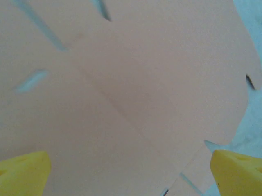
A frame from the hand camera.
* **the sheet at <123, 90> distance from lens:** 130 mm
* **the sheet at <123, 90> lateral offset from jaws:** left 5 mm
